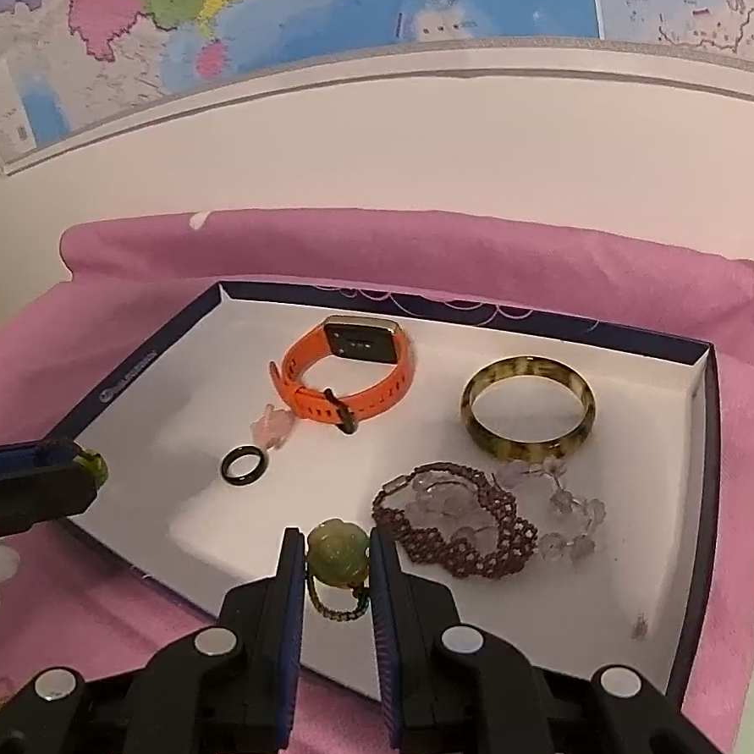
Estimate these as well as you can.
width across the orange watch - 6.8cm.
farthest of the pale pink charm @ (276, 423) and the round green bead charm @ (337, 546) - The pale pink charm.
